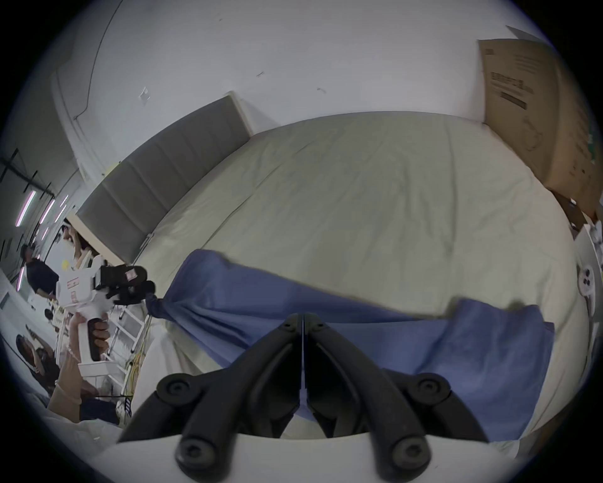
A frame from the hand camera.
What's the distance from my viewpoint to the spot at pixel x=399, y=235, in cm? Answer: 25 cm
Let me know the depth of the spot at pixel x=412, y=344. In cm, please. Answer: 15 cm
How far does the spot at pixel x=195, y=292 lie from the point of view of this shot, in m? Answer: 0.30 m
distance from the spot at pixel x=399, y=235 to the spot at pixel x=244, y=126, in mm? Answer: 1231 mm
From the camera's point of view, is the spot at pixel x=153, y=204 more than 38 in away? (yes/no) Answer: no
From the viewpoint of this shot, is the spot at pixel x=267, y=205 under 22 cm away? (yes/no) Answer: no
